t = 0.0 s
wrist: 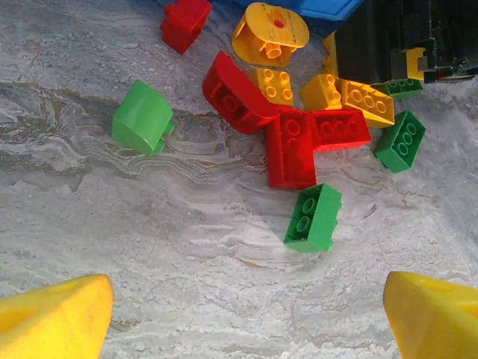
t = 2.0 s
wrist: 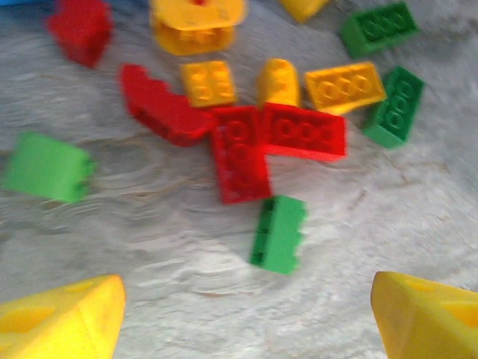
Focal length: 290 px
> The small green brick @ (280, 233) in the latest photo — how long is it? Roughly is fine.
Approx. 2 inches.
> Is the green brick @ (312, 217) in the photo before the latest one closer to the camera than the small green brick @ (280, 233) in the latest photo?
No.
